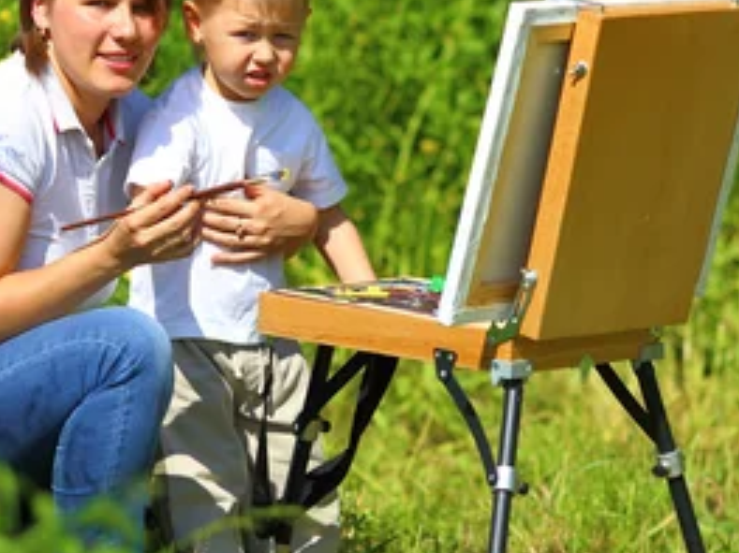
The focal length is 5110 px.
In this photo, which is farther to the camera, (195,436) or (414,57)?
(414,57)

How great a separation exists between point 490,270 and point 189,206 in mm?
456

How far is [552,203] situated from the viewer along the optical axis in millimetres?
7496

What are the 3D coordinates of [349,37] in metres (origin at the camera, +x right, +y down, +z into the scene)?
(-0.05, -0.56, 12.06)

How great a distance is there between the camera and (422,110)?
39.4 ft

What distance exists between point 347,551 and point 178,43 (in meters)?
2.27

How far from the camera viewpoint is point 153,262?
7.69m

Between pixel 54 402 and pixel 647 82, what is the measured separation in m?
1.03

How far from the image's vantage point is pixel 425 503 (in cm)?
1042

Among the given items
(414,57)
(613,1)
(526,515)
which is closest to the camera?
(613,1)

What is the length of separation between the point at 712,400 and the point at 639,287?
383cm

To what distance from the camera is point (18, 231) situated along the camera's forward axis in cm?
770

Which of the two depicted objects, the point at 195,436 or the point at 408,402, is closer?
the point at 195,436

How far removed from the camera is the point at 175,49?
11085mm

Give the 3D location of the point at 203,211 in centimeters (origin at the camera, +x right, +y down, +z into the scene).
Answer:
(-26, -10, 801)

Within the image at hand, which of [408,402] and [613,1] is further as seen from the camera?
[408,402]

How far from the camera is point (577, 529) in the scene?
9.96 m

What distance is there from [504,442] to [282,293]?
44 centimetres

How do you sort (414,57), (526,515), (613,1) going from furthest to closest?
(414,57), (526,515), (613,1)

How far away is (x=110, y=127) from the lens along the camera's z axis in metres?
8.39

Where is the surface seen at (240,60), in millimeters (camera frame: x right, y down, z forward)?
(-207, -346, 8169)

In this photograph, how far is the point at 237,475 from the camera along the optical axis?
8.44 metres

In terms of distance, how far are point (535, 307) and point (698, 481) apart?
3.37 m
